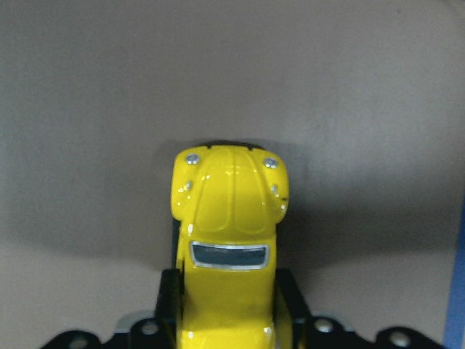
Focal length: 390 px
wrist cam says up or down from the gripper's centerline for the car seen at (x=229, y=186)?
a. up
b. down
a. up
